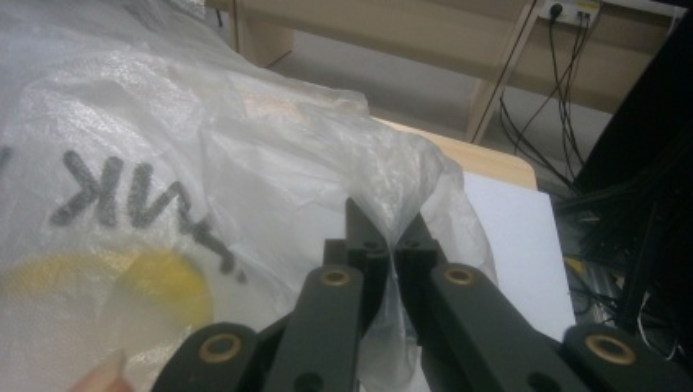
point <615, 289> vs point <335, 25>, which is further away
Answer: point <335, 25>
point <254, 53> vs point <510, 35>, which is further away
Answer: point <254, 53>
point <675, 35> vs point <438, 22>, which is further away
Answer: point <438, 22>
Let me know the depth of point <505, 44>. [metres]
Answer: 1.4 m
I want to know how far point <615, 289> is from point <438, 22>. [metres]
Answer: 1.2 m
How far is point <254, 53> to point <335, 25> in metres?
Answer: 0.5 m
